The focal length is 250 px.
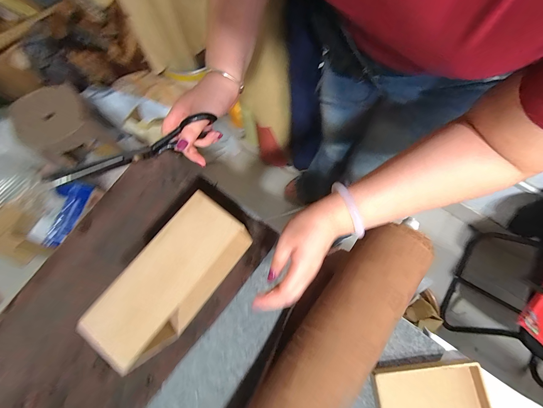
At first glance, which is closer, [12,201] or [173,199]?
[173,199]

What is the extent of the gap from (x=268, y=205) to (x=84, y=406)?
39.90 inches

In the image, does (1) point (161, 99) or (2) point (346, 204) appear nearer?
(2) point (346, 204)

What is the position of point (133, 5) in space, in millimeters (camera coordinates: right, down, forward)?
(-477, -685, 863)

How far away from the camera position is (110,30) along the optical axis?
966mm

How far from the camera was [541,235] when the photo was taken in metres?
0.90

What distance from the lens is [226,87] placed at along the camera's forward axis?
377 mm

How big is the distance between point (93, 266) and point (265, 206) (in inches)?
36.03

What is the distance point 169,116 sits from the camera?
0.38 m

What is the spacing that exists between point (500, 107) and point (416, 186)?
109mm

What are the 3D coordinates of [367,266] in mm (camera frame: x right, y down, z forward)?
(161, 105, 419)

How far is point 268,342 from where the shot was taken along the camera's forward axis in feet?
1.54

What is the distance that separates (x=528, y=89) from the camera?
215 millimetres

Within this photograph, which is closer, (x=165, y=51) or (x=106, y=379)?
(x=106, y=379)

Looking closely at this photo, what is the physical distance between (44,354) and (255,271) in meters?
0.41

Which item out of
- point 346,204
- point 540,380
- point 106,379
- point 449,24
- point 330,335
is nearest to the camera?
point 449,24

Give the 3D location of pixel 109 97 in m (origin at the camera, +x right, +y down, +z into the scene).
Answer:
(-0.770, -0.505, 1.188)

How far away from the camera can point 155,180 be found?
1.727ft

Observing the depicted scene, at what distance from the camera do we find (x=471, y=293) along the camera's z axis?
110.4 cm

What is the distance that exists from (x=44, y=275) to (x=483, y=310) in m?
1.43

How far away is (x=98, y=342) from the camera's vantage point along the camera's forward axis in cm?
30.2

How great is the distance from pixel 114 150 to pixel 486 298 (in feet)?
6.21

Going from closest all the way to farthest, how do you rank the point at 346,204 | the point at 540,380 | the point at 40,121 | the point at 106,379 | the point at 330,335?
the point at 346,204, the point at 330,335, the point at 106,379, the point at 40,121, the point at 540,380
